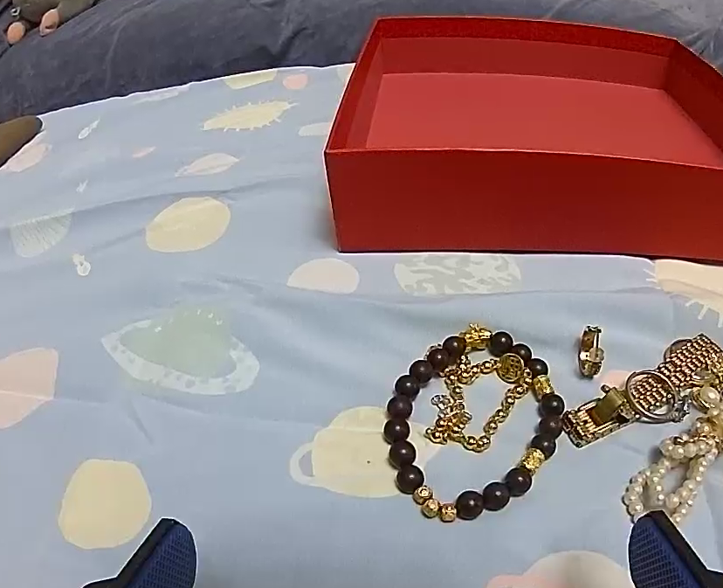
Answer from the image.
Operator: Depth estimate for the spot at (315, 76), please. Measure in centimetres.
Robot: Approx. 41.6 cm
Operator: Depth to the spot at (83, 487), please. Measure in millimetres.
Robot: Approx. 157 mm
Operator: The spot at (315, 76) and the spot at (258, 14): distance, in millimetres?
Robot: Approx. 499 mm
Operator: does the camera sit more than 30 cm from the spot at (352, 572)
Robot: No
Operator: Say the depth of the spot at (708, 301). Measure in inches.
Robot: Approx. 7.5 in
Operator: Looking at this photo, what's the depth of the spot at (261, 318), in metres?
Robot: Approx. 0.208 m
